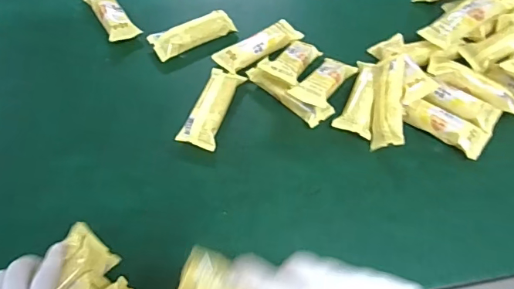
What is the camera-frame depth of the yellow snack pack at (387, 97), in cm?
62.3
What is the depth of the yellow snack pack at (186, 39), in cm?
72.2
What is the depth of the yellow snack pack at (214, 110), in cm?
64.1
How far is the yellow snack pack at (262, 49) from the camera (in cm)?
70.3
